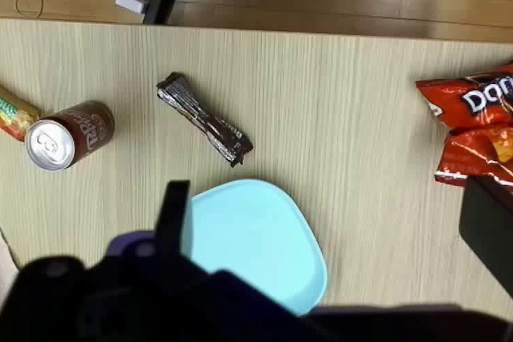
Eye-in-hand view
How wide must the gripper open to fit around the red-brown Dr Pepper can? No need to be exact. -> 52 millimeters
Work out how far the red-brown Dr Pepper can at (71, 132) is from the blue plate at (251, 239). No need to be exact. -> 248 millimeters
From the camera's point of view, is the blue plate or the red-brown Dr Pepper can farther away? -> The blue plate
